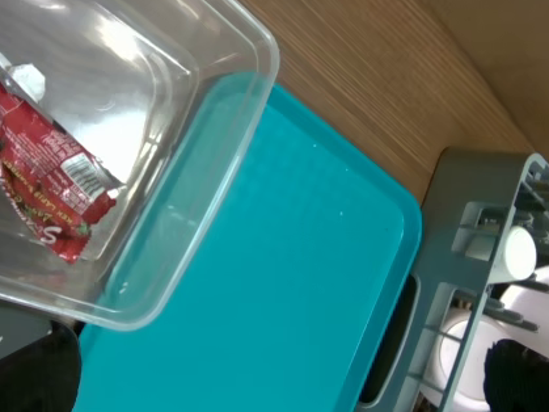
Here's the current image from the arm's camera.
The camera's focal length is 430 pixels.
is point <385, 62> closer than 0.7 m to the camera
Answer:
yep
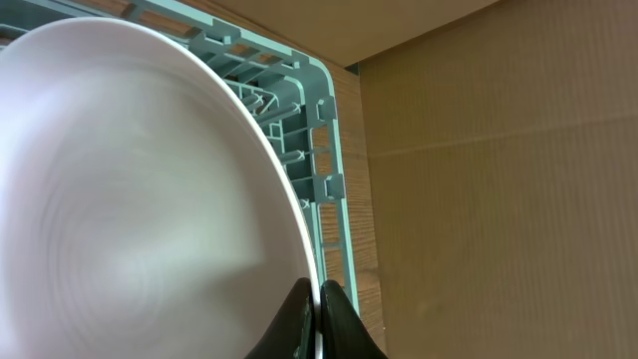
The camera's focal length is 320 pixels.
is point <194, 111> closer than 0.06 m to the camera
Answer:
nope
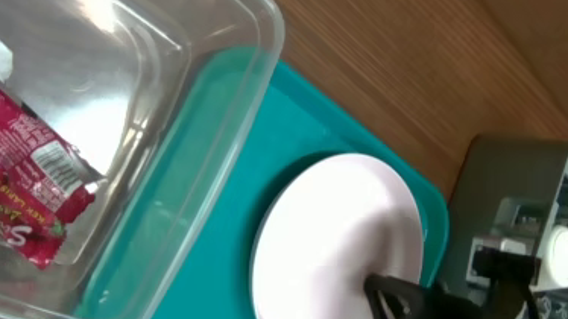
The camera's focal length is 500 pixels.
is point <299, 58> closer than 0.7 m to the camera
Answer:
yep
